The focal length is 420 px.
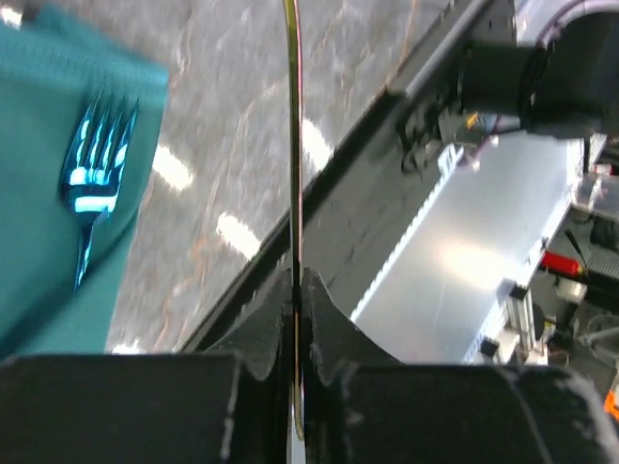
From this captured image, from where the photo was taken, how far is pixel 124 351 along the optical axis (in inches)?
9.03

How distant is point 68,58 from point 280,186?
147 mm

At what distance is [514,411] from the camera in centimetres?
3.1

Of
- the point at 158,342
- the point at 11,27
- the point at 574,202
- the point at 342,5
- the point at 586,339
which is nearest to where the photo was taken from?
the point at 11,27

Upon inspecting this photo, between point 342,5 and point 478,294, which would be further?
point 478,294

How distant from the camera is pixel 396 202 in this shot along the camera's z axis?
14.85 inches

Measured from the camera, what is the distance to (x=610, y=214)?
0.80 meters

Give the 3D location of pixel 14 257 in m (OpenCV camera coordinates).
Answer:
(-0.118, 0.010, 0.164)

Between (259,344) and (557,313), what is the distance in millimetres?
4900

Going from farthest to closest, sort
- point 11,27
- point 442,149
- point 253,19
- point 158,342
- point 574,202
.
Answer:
point 574,202
point 442,149
point 158,342
point 253,19
point 11,27

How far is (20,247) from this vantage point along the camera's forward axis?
0.16 m

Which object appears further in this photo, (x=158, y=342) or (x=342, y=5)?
(x=342, y=5)

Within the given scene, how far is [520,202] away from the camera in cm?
62.9

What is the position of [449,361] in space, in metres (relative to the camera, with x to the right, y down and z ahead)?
(0.204, 0.190, 0.614)

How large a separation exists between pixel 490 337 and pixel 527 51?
0.52 m

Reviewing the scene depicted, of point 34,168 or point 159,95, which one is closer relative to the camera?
point 34,168

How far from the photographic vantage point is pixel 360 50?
290 mm

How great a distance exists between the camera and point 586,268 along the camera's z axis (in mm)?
3249

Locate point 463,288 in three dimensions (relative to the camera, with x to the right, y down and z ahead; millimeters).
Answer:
(207, 75, 566)

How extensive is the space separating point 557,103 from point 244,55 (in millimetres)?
228

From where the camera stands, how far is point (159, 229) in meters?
0.22

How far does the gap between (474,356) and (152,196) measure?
2.051 feet

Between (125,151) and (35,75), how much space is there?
44 mm
